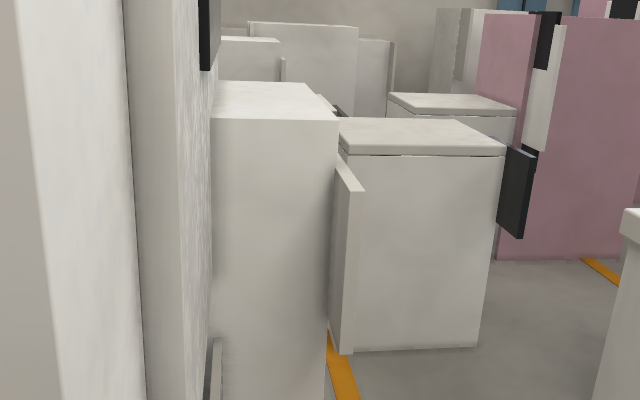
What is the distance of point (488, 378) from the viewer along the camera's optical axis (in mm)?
2478

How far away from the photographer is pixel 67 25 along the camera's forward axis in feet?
0.97

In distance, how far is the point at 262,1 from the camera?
236.88 inches

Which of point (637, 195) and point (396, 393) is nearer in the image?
point (396, 393)

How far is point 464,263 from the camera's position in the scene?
2.55m

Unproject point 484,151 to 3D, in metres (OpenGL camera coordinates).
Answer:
(0.704, 0.207, -2.387)

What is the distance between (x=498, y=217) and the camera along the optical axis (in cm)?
247.5

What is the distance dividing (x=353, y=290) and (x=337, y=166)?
0.26m

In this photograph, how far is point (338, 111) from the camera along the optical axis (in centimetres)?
302.6

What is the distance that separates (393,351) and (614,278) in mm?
1746

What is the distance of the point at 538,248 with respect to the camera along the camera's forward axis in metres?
3.71

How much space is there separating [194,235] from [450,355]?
7.272ft

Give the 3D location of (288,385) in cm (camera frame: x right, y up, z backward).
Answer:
(-7.5, -44.0, -132.5)

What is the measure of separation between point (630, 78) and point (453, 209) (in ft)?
5.92

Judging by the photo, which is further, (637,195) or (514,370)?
(637,195)

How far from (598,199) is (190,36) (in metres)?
3.62

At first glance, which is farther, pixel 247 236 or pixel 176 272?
pixel 247 236

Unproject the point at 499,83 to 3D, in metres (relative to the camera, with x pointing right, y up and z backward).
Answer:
(1.172, 0.761, -3.644)

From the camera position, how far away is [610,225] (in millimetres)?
3734

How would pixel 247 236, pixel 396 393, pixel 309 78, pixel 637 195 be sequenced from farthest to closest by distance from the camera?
pixel 637 195, pixel 309 78, pixel 396 393, pixel 247 236

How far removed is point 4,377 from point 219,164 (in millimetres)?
863

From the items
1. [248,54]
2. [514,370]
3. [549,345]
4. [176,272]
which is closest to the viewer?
[176,272]

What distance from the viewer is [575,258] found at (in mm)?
3779
